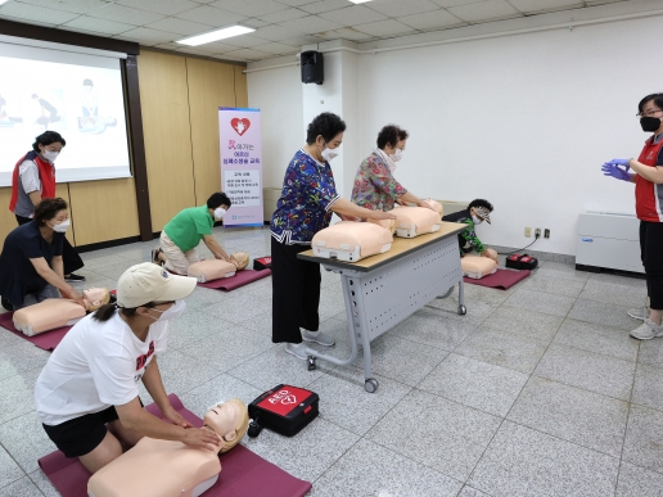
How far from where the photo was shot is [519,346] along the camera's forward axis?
299cm

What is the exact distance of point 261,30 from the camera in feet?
17.4

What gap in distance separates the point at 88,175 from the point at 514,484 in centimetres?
576

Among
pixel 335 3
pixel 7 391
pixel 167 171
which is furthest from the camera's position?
pixel 167 171

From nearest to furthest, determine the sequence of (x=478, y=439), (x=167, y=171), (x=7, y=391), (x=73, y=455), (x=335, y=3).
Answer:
1. (x=73, y=455)
2. (x=478, y=439)
3. (x=7, y=391)
4. (x=335, y=3)
5. (x=167, y=171)

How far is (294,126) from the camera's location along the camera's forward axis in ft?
23.1

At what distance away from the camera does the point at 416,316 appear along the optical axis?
3.55 m

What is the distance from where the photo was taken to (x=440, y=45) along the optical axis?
5389 mm

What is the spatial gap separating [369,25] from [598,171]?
2.99m

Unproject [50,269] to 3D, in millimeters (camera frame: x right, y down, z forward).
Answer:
(-2075, 152, 3409)

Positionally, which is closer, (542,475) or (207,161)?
(542,475)

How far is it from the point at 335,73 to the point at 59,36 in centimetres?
326

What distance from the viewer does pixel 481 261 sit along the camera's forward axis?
4.49 m

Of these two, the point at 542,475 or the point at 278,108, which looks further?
the point at 278,108

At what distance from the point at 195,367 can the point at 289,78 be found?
209 inches

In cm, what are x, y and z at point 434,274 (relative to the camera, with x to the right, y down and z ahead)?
(75, 19, 320)

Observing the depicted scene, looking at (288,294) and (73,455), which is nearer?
(73,455)

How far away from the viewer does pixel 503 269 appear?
15.6ft

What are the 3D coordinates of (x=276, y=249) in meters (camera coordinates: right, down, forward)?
(-0.32, 0.01, 2.69)

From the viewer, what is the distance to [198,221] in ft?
14.1

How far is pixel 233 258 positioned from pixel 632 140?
13.9ft

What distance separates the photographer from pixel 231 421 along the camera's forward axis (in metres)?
1.98

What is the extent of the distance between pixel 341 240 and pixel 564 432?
1.43 meters
